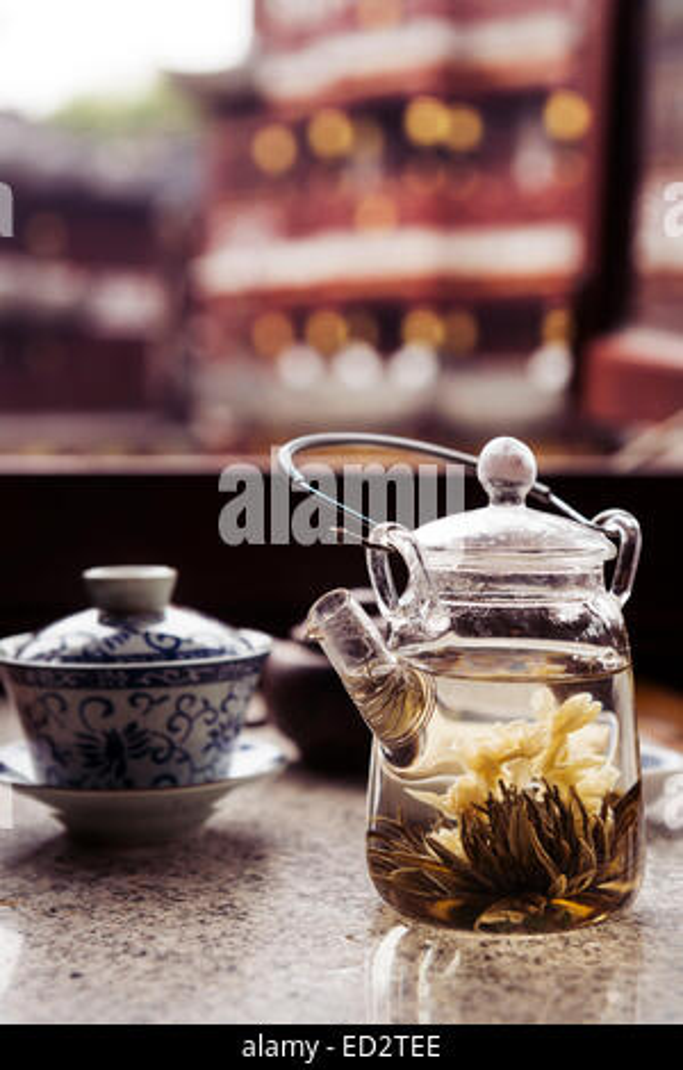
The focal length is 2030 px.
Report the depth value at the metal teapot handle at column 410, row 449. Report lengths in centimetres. Approx. 63.5 centimetres.
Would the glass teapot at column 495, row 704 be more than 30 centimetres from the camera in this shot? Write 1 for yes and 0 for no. 1
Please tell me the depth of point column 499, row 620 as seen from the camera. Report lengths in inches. Approx. 22.7 inches.
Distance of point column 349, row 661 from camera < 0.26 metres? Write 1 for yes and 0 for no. 0
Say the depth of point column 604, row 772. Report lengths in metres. Approx. 0.566 metres.
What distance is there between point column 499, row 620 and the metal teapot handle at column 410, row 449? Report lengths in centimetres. Approx. 8.1 centimetres.
